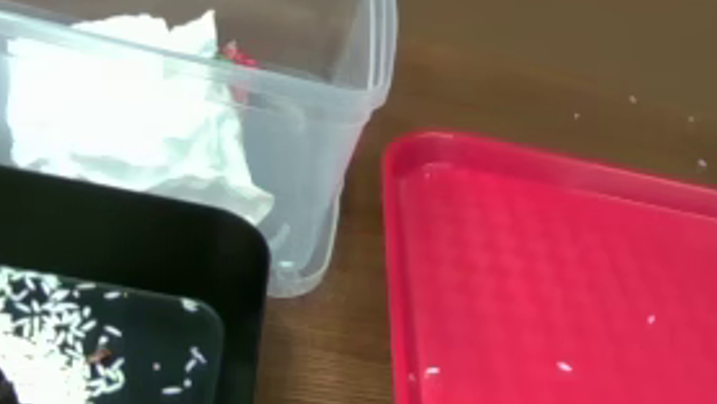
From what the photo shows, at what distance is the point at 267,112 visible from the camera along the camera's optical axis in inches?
12.09

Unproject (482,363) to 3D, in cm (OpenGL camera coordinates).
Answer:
(5.3, -6.8, -36.1)

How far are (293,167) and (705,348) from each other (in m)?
0.23

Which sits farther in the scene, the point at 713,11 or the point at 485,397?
the point at 713,11

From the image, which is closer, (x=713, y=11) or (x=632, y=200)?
(x=632, y=200)

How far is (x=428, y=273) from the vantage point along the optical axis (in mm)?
401

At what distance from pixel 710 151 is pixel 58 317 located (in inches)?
18.18

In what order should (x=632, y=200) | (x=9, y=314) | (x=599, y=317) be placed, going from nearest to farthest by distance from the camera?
1. (x=9, y=314)
2. (x=599, y=317)
3. (x=632, y=200)

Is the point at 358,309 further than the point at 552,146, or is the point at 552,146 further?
the point at 552,146

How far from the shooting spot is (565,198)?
1.591ft

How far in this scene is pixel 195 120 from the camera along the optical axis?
12.29 inches

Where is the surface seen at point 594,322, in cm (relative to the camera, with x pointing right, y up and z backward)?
(11.3, -5.7, -40.0)

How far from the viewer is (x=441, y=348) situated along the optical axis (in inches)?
14.24

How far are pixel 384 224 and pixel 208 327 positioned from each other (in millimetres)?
109

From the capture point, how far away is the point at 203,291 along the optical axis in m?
0.35

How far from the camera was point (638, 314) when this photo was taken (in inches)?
16.29

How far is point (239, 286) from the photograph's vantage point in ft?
1.11

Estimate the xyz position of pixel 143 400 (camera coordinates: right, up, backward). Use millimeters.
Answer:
(-73, -67, -306)

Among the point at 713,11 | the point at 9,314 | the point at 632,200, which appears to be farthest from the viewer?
the point at 713,11

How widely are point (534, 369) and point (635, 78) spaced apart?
1.169 ft

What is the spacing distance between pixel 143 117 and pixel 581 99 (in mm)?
381

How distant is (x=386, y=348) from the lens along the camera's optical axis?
0.36 m

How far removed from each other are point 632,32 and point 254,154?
40.3 cm
